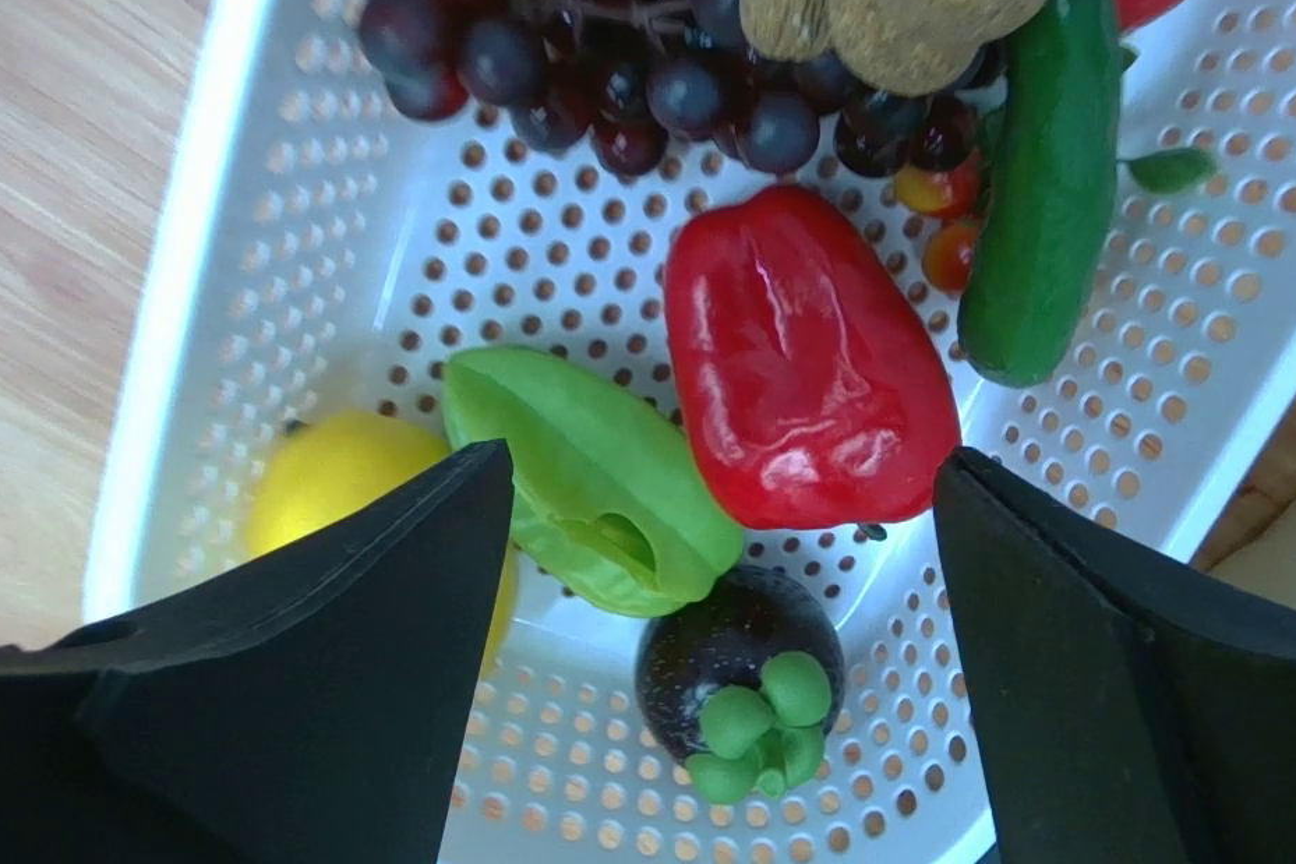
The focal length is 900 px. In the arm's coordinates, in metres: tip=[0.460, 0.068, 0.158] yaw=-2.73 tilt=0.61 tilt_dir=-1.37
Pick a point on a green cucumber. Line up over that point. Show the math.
Green cucumber: pixel (1049, 173)
Spot straight below the gripper: (678, 343)
Offset right in the image ≈ 0.083 m
Offset up in the image ≈ 0.040 m
Image right, in the arm's axes = (cos(yaw), sin(yaw)) = (cos(-2.73), sin(-2.73)) = (-0.916, -0.400)
Image up, in the arm's axes = (-sin(yaw), cos(yaw)) = (0.400, -0.916)
Move = offset right × image right + offset up × image up = 0.083 × (-0.916, -0.400) + 0.040 × (0.400, -0.916) = (-0.060, -0.070) m
Goal = tip + move = (0.460, 0.068) + (-0.060, -0.070) = (0.400, -0.002) m
Distance to move = √((-0.060)² + (-0.070)²) = 0.092 m
Already lined up (within 0.02 m)? 0.092 ≥ 0.02, so no
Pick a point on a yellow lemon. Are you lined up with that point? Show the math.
Yellow lemon: pixel (331, 476)
Spot straight below the gripper: (678, 343)
Offset right in the image ≈ -0.089 m
Offset up in the image ≈ -0.033 m
Image right, in the arm's axes = (cos(yaw), sin(yaw)) = (cos(-2.73), sin(-2.73)) = (-0.916, -0.400)
Image up, in the arm's axes = (-sin(yaw), cos(yaw)) = (0.400, -0.916)
Move = offset right × image right + offset up × image up = -0.089 × (-0.916, -0.400) + (-0.033) × (0.400, -0.916) = (0.068, 0.066) m
Goal = tip + move = (0.460, 0.068) + (0.068, 0.066) = (0.528, 0.134) m
Distance to move = √(0.068² + 0.066²) = 0.095 m
Lined up (within 0.02 m)? 0.095 ≥ 0.02, so no
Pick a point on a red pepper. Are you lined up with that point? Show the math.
Red pepper: pixel (802, 362)
Spot straight below the gripper: (678, 343)
Offset right in the image ≈ 0.029 m
Offset up in the image ≈ -0.003 m
Image right, in the arm's axes = (cos(yaw), sin(yaw)) = (cos(-2.73), sin(-2.73)) = (-0.916, -0.400)
Image up, in the arm's axes = (-sin(yaw), cos(yaw)) = (0.400, -0.916)
Move = offset right × image right + offset up × image up = 0.029 × (-0.916, -0.400) + (-0.003) × (0.400, -0.916) = (-0.028, -0.009) m
Goal = tip + move = (0.460, 0.068) + (-0.028, -0.009) = (0.432, 0.059) m
Distance to move = √((-0.028)² + (-0.009)²) = 0.029 m
Lined up (within 0.02 m)? 0.029 ≥ 0.02, so no
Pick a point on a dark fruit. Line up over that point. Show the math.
Dark fruit: pixel (740, 666)
Spot straight below the gripper: (678, 343)
Offset right in the image ≈ 0.015 m
Offset up in the image ≈ -0.096 m
Image right, in the arm's axes = (cos(yaw), sin(yaw)) = (cos(-2.73), sin(-2.73)) = (-0.916, -0.400)
Image up, in the arm's axes = (-sin(yaw), cos(yaw)) = (0.400, -0.916)
Move = offset right × image right + offset up × image up = 0.015 × (-0.916, -0.400) + (-0.096) × (0.400, -0.916) = (-0.052, 0.082) m
Goal = tip + move = (0.460, 0.068) + (-0.052, 0.082) = (0.408, 0.150) m
Distance to move = √((-0.052)² + 0.082²) = 0.097 m
Already lined up (within 0.02 m)? 0.097 ≥ 0.02, so no
